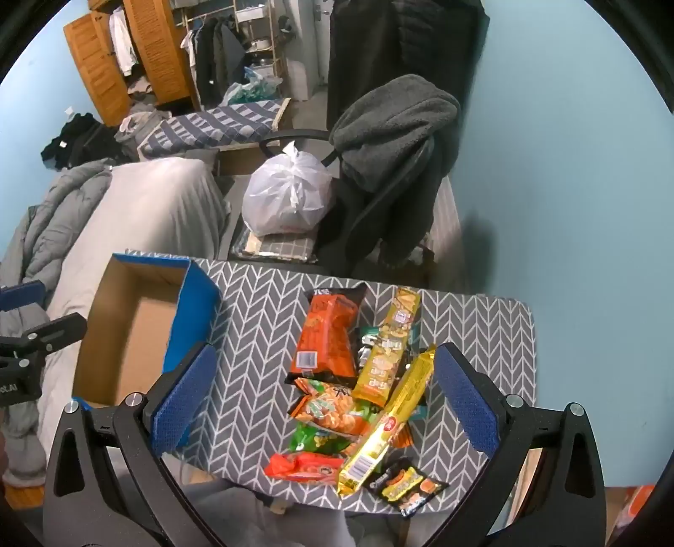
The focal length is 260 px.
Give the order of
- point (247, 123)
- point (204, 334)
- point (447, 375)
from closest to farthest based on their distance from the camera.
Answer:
point (447, 375)
point (204, 334)
point (247, 123)

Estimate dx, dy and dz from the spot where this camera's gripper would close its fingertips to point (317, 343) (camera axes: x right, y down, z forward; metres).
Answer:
(-0.012, 0.056, 0.202)

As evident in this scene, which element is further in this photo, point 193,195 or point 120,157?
point 120,157

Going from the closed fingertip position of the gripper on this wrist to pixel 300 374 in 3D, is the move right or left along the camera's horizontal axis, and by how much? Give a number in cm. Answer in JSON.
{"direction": "left", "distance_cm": 3.5}

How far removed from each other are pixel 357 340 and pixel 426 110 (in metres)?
0.404

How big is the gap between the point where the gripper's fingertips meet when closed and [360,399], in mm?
205

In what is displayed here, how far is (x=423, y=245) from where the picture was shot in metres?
1.085

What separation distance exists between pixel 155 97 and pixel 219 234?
1809 mm

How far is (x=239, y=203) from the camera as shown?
4.961ft

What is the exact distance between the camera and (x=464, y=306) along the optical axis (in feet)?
1.376

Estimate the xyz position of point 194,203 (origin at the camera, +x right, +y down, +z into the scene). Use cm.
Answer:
(-63.4, -33.6, 111.4)

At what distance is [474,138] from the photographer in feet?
2.234

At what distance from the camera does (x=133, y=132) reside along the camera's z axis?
4.493ft

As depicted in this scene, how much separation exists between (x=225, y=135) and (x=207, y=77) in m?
0.832

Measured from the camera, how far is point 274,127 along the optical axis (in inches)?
50.83

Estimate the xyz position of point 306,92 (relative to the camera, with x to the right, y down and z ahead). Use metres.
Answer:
(-0.189, -1.740, 2.062)

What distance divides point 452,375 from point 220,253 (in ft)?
4.654

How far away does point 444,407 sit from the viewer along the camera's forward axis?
0.344 meters

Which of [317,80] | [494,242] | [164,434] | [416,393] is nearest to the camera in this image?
[164,434]

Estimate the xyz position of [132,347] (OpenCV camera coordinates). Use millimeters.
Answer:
(-397, 153, 410)

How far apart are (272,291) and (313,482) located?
1.069ft

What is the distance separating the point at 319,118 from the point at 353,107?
1745mm

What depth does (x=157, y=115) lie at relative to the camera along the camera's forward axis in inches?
60.14

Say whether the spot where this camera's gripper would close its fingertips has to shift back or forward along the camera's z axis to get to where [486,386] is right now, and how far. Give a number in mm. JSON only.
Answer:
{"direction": "back", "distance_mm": 55}

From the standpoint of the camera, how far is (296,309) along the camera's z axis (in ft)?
1.441

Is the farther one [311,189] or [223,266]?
[311,189]

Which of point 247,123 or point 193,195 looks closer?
point 193,195
